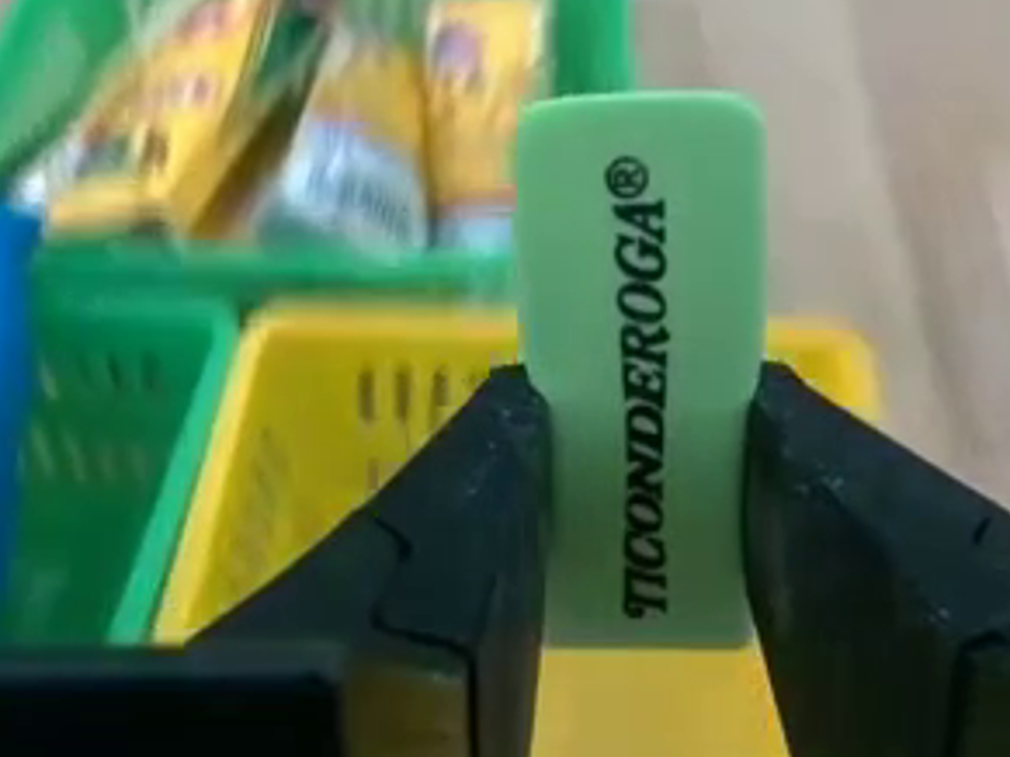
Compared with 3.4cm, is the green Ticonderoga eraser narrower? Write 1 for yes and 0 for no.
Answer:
1
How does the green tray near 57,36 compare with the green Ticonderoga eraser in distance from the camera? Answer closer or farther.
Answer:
farther
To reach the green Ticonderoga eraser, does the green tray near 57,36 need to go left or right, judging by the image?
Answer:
right
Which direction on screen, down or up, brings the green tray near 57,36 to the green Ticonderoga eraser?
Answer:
down
